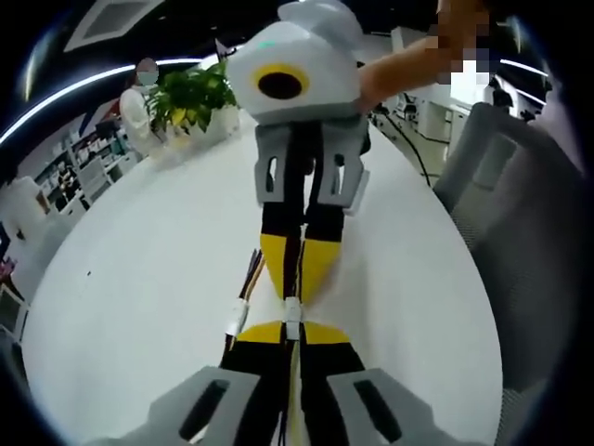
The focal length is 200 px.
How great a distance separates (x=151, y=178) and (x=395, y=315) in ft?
2.281

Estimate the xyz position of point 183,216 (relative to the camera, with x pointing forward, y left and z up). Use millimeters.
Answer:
(281, 183, 22)

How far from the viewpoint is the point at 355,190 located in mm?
115

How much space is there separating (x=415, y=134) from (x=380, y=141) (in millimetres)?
3313

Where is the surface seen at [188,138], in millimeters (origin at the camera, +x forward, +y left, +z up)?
(529, 355, 301)

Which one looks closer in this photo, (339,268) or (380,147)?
(339,268)

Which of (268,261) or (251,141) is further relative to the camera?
(251,141)

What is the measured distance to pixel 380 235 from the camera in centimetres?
19.7

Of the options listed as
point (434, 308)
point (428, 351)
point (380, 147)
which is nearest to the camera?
point (428, 351)

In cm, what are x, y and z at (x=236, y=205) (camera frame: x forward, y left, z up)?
(27.6, 8.7, 3.5)

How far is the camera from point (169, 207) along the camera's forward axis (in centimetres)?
31.4

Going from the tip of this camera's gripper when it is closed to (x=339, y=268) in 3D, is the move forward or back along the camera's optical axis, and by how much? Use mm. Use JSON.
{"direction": "forward", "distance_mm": 50}

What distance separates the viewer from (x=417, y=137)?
253.0 centimetres

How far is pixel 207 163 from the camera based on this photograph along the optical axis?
1.474 feet

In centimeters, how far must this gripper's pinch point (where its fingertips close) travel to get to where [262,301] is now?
4.6

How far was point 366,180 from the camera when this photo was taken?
0.384 ft

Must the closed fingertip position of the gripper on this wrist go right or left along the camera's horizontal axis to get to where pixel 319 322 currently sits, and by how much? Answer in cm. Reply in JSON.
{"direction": "right", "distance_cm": 2.1}

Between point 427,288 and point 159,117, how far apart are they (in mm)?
844

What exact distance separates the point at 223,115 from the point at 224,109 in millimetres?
23

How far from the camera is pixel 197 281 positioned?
183 mm

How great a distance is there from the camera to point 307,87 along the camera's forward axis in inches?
3.33

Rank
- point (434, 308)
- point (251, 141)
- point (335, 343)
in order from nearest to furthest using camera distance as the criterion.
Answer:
point (335, 343) < point (434, 308) < point (251, 141)

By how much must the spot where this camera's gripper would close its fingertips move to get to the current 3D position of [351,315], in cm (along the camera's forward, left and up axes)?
(1.5, -4.6, -1.7)

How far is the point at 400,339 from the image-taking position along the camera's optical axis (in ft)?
0.380

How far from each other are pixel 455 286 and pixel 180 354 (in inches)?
10.13

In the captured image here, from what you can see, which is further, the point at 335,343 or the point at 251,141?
the point at 251,141
